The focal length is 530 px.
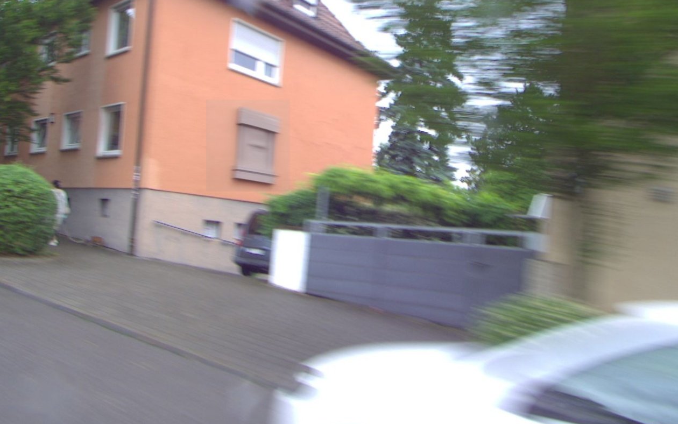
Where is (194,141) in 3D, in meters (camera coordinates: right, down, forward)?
(-4.08, -1.90, 15.22)

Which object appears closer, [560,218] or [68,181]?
[560,218]

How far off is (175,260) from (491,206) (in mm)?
9694

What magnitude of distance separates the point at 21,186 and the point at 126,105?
176 inches

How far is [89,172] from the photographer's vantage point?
1626 centimetres

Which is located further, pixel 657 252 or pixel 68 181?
pixel 68 181

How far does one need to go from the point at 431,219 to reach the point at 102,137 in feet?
33.2

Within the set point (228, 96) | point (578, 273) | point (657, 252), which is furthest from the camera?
point (228, 96)

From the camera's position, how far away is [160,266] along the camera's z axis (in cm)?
1310

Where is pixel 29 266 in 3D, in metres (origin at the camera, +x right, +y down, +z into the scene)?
(-6.29, 1.06, 10.97)

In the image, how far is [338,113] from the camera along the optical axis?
19873 millimetres

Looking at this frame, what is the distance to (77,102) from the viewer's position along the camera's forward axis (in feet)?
56.5

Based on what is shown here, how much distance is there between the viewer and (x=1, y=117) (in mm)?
12798

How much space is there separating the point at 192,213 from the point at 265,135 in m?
3.68

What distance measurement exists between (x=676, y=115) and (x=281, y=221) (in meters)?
8.31

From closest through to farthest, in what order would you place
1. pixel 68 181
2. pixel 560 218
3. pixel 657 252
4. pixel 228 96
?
pixel 657 252 → pixel 560 218 → pixel 228 96 → pixel 68 181

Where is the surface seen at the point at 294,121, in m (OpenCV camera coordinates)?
(-1.51, -2.96, 18.17)

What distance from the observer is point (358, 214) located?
1212 centimetres

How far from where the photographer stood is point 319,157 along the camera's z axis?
19160 millimetres

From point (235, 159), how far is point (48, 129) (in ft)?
20.5

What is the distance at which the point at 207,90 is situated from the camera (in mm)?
15555

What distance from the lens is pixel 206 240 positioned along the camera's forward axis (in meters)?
15.8

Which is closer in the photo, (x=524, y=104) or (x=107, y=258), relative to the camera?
(x=524, y=104)
